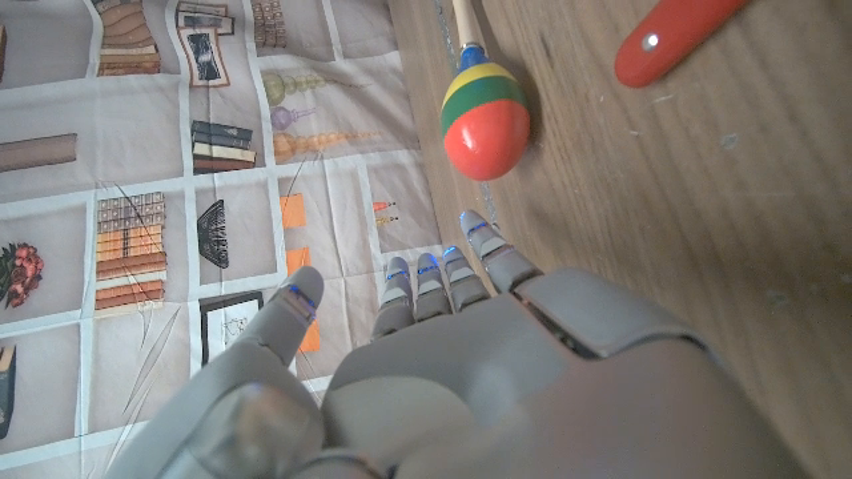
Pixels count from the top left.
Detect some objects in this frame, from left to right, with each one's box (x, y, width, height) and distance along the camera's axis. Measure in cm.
bookshelf print fabric: [0, 0, 442, 479]; 51.6 cm
striped maraca: [441, 0, 89, 181]; 16.9 cm
red plastic handle: [615, 0, 133, 88]; 9.0 cm

